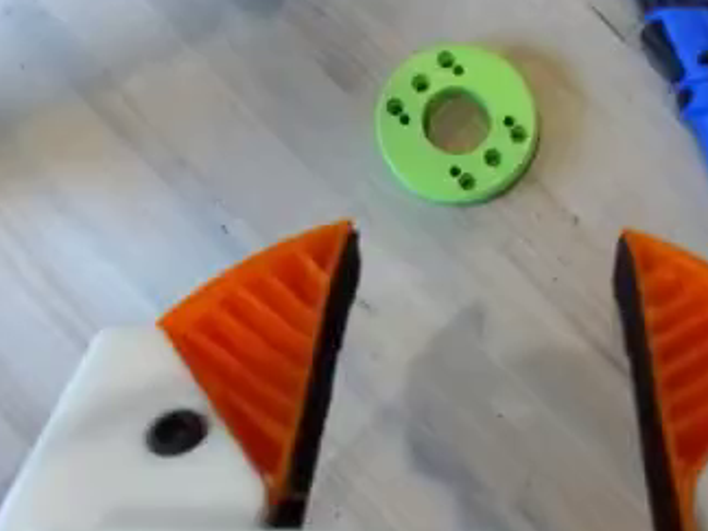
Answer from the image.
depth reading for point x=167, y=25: 48.1 cm
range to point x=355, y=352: 45.0 cm
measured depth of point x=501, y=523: 43.1 cm
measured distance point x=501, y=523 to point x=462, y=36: 27.3 cm
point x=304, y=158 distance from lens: 46.2 cm
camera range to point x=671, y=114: 42.8 cm
